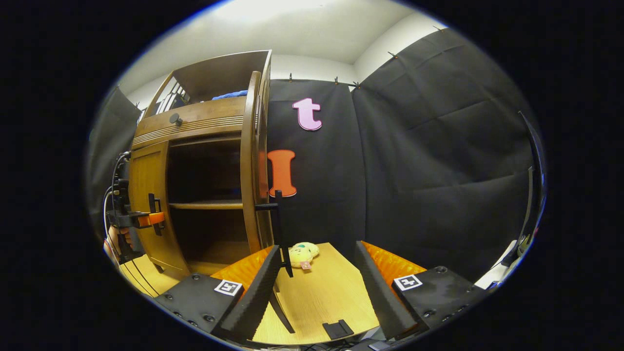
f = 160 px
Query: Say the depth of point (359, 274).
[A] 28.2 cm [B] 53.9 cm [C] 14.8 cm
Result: [B] 53.9 cm
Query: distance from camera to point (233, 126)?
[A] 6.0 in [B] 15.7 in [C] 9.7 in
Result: [B] 15.7 in
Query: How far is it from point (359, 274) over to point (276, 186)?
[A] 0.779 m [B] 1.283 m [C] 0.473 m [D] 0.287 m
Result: [A] 0.779 m
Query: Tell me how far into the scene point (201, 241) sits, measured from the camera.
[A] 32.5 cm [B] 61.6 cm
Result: [B] 61.6 cm
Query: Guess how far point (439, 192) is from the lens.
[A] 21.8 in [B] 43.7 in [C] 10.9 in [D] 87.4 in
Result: [A] 21.8 in
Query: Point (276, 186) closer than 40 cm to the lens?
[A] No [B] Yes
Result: [A] No
